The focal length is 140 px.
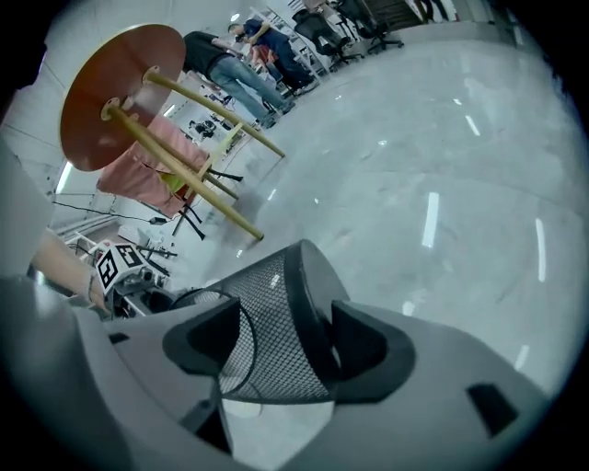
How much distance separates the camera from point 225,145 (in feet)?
1.18

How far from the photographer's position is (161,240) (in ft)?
5.96

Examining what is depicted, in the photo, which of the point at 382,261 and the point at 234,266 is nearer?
the point at 382,261

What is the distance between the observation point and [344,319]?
0.225 ft

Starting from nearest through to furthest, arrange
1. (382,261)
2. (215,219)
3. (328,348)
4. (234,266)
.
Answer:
1. (328,348)
2. (382,261)
3. (234,266)
4. (215,219)

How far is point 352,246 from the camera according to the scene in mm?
264

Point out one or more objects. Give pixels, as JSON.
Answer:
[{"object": "wastebasket", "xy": [277, 341]}]

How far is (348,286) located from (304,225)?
0.650 feet

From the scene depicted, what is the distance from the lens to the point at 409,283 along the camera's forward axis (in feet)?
0.56

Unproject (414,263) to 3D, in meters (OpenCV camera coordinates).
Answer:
(0.205, 0.047, 0.176)

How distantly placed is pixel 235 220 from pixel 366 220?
14.65 inches

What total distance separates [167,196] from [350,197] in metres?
1.02

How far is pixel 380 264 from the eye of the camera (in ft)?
0.70

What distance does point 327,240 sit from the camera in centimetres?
31.0

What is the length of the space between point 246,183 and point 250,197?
0.801ft

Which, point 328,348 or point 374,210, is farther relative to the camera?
point 374,210

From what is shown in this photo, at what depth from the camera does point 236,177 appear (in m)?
1.02

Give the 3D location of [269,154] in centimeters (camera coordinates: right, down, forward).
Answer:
(-12.7, -56.4, 88.4)
